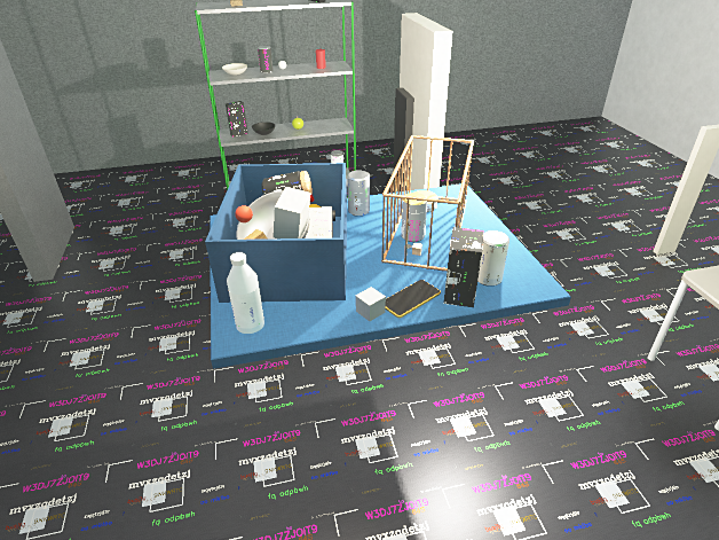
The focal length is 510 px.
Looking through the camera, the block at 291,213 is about 1.1 m away.
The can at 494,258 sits 1.2 m from the camera.
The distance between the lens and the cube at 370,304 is 1.1 m.
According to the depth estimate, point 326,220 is 1.3 m from the camera.
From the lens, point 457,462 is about 1.9 m away.
